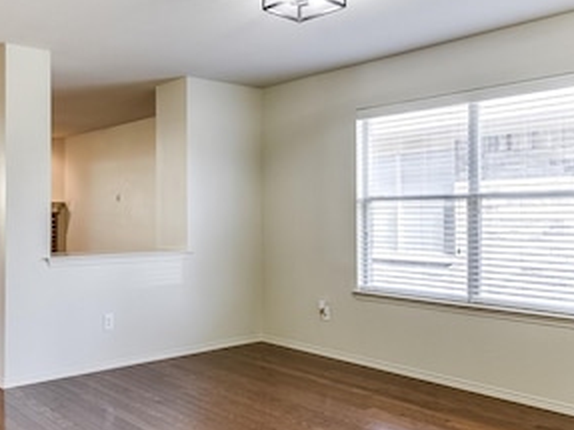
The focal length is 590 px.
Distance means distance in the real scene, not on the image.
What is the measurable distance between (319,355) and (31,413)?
2.50 m

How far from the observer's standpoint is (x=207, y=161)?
5.23 meters

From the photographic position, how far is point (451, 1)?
3511 millimetres

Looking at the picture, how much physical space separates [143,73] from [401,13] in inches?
88.4

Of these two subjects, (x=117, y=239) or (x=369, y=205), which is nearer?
(x=369, y=205)

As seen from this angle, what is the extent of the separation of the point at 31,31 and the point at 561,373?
3973mm

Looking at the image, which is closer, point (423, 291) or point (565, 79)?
point (565, 79)

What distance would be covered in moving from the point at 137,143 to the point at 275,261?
9.11ft

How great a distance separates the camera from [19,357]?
13.1 feet

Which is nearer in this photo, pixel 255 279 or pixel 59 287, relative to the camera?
pixel 59 287

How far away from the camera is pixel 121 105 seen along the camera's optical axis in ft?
20.4

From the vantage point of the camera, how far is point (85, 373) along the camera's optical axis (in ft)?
14.3

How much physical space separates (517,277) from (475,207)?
21.0 inches

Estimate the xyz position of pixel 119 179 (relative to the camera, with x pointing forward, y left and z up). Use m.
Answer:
(7.53, 2.24, 0.48)

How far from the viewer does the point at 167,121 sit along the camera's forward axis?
17.3 feet

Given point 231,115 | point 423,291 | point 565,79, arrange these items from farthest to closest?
point 231,115 > point 423,291 > point 565,79

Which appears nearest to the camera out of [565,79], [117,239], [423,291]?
[565,79]

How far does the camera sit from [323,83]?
5.13 metres

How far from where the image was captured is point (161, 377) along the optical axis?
434 centimetres

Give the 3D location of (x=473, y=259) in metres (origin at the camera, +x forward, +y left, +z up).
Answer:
(4.31, -1.24, -0.30)

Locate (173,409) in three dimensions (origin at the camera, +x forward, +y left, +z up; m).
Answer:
(3.63, 0.73, -1.22)

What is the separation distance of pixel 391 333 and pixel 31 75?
334cm

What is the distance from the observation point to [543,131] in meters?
3.99
